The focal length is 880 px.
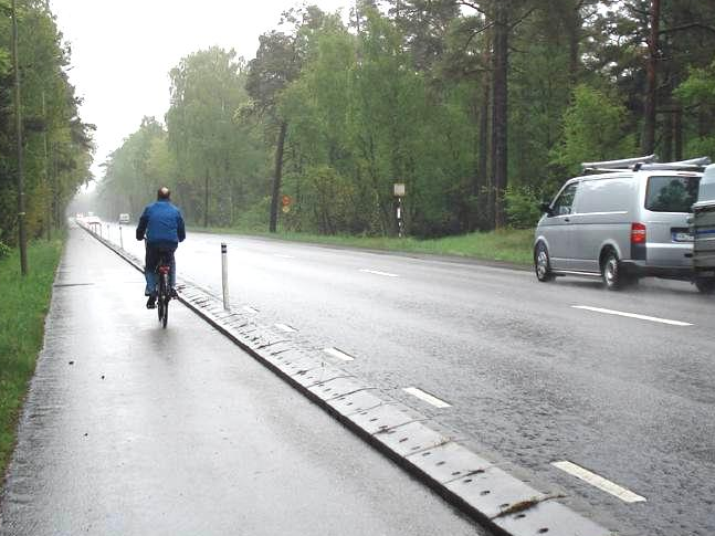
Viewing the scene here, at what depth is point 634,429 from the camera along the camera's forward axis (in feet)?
19.8

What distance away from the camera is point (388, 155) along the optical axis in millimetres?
45654

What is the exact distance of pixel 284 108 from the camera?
6087 cm

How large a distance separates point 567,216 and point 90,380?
11071 millimetres

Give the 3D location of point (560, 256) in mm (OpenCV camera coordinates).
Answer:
(4065, -224, 17504)

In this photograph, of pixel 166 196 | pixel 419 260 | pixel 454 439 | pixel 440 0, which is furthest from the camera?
pixel 440 0

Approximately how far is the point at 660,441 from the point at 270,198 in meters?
72.5

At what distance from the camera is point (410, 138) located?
4590 cm

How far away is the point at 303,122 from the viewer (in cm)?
6060

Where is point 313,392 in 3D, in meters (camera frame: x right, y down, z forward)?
(-0.37, 1.06, 7.49)

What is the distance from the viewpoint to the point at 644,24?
31.8 metres

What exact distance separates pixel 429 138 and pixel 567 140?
1497 cm

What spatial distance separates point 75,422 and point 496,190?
30.0 m

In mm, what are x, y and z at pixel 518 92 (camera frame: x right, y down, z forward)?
(8813, -9599, 47601)

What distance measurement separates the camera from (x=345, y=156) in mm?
61291

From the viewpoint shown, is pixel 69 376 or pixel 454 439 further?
pixel 69 376

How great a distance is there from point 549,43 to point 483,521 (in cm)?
3806

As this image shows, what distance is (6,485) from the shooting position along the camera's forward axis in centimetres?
532

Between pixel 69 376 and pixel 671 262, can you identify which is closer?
pixel 69 376

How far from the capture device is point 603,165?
17460 millimetres

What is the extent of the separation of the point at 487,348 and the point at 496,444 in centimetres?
385

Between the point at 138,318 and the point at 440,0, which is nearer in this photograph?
the point at 138,318

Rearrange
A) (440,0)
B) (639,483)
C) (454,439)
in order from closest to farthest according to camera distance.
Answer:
(639,483) < (454,439) < (440,0)
